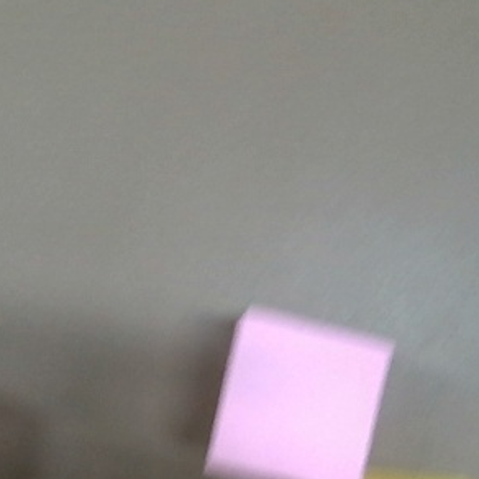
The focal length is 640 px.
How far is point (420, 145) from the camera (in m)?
0.30
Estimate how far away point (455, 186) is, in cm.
29.8
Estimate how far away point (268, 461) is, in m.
0.24
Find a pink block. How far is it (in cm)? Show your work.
Pixel: (305, 379)
Opposite edges: (223, 389), (373, 424)
Span in the image = √((373 - 223)² + (424 - 389)²) = 154 px
True span ≈ 5.8 cm
Depth = focal length × true span / span in the image = 640 × 5.8 / 154 = 24.1 cm
